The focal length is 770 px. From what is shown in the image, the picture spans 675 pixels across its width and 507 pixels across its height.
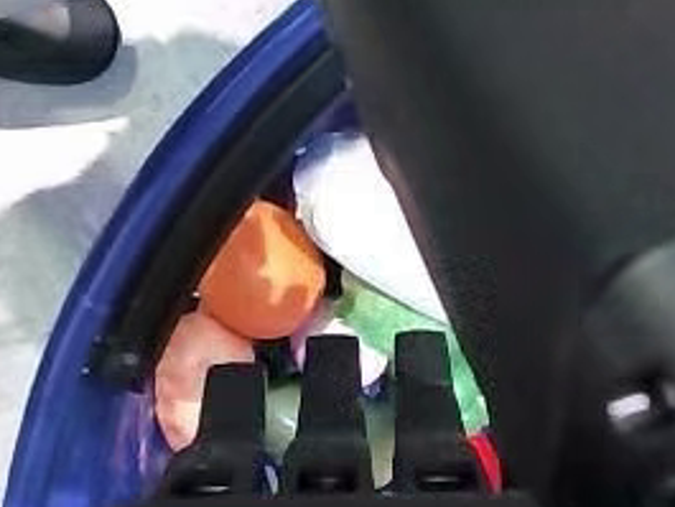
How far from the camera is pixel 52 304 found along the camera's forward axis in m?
0.53

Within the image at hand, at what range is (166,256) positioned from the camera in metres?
0.21

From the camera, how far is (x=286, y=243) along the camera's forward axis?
0.40 meters

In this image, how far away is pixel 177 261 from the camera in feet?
0.71

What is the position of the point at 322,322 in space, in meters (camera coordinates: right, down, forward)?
(-0.008, 0.038, 0.428)

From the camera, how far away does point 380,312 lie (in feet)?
1.34

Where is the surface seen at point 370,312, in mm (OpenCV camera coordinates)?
(18, 32, 411)

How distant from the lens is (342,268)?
41.5cm

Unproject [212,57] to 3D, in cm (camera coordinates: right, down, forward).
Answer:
(-8.1, -12.9, 52.4)

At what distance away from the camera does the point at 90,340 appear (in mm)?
213

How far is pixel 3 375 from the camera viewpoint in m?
0.53

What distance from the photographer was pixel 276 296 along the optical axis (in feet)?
1.36
